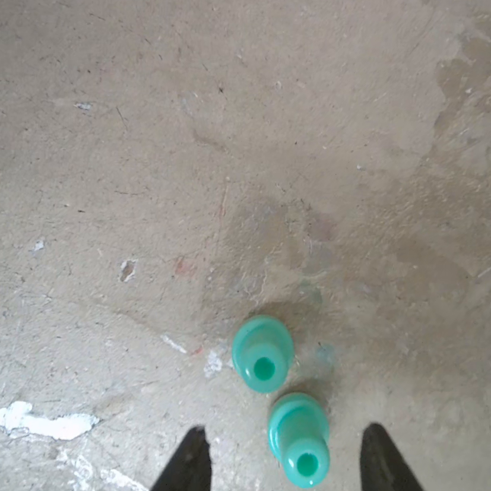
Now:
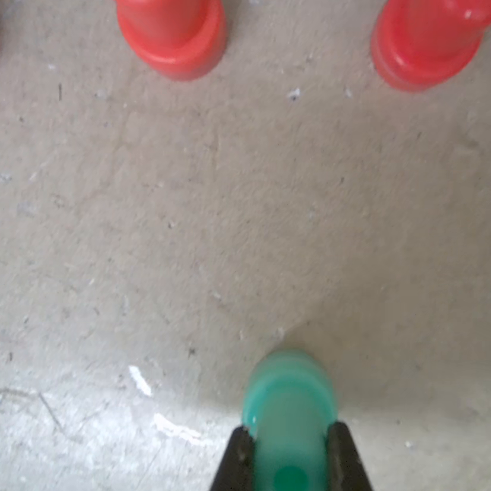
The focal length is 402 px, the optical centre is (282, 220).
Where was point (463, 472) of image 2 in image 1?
[394, 190]
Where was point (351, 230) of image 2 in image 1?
[326, 25]
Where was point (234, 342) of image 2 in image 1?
[248, 87]
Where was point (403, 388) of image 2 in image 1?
[356, 129]
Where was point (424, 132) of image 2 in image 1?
out of view
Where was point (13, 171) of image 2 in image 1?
out of view
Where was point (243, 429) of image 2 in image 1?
on the gripper
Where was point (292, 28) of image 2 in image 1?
out of view
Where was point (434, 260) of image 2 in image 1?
[377, 50]
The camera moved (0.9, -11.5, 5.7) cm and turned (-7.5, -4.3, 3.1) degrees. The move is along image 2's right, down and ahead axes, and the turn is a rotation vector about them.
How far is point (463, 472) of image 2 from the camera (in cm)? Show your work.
Match in image 1: (394, 190)
Lens distortion: small, but non-square pixels can throw off triangulation
Depth by eye ≈ 12.6 cm
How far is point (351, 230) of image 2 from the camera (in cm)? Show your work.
Match in image 1: (326, 25)
Lens distortion: small, but non-square pixels can throw off triangulation
Depth by eye ≈ 12.0 cm
